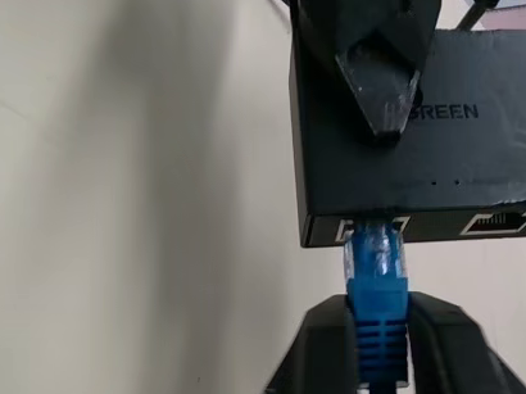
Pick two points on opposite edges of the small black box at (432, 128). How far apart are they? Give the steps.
True size ≈ 4.2 cm
Endpoints: (429, 56), (439, 240)
Apparent size = √((439 − 429)² + (240 − 56)²) = 184 px
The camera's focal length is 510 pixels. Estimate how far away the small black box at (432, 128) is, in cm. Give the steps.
Distance from the camera = focal length × true size ÷ apparent size = 510 × 4.2 ÷ 184 = 11.6 cm
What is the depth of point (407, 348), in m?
0.097
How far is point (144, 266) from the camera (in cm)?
16.9
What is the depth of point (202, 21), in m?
0.240
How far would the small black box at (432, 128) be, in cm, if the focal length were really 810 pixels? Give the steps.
Distance from the camera = focal length × true size ÷ apparent size = 810 × 4.2 ÷ 184 = 18.5 cm
